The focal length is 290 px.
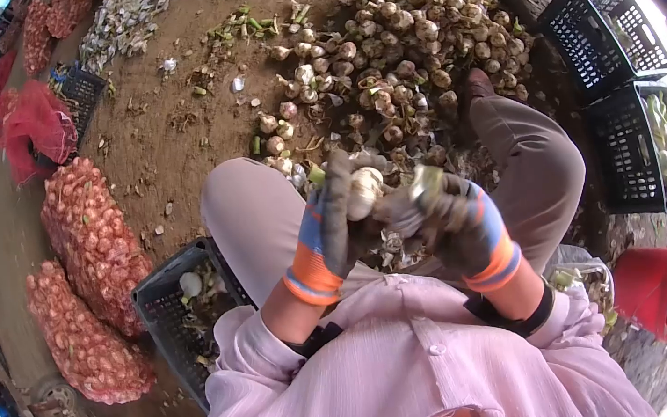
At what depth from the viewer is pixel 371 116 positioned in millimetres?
727

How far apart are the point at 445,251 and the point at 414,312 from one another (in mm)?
81

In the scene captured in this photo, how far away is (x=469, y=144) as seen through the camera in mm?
678

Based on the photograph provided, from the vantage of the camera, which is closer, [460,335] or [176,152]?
[460,335]

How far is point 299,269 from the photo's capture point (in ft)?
0.84

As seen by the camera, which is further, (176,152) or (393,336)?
(176,152)

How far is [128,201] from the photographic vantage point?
0.83 meters

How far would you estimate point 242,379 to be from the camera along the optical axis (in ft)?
0.79

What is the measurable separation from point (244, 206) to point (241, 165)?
2.59 inches

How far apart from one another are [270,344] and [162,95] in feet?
3.09

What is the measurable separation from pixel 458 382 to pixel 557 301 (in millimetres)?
187

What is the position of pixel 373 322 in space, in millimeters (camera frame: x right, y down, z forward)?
(43, 119, 281)

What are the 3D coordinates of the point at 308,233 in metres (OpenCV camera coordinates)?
(-0.022, 0.022, 0.252)

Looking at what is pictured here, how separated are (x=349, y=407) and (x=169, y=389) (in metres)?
1.03

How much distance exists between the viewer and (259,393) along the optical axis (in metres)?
0.23

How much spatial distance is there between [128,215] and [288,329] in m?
0.91

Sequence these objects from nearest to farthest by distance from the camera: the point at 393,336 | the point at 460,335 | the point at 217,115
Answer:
the point at 460,335
the point at 393,336
the point at 217,115

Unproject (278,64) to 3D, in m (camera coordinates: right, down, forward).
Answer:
(-0.166, -0.441, 0.786)

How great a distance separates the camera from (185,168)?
2.624 ft

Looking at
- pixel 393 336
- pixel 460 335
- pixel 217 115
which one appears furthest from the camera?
pixel 217 115

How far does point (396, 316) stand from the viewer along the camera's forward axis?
288 millimetres

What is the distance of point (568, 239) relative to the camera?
0.62 m
